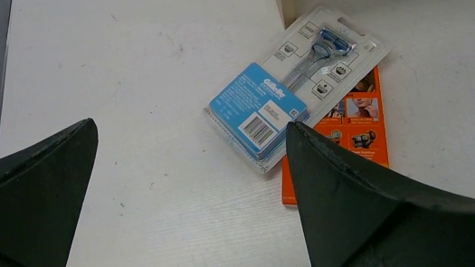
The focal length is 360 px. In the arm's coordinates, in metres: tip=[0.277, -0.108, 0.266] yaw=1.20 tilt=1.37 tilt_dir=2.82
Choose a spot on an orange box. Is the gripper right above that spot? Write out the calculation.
Orange box: pixel (354, 124)
Going straight down, the gripper lands at: (265, 212)
Gap right in the image ≈ 0.096 m
Gap up in the image ≈ 0.077 m
Image right, in the arm's axes = (cos(yaw), sin(yaw)) = (cos(1.20), sin(1.20)) = (0.362, 0.932)
Image up, in the arm's axes = (-sin(yaw), cos(yaw)) = (-0.932, 0.362)
Move = gap right × image right + gap up × image up = 0.096 × (0.362, 0.932) + 0.077 × (-0.932, 0.362) = (-0.037, 0.117) m
Goal = tip + move = (0.277, -0.108) + (-0.037, 0.117) = (0.240, 0.009) m
Length of the move = √((-0.037)² + 0.117²) = 0.123 m
Lined up (within 0.02 m)? 0.123 ≥ 0.02, so no
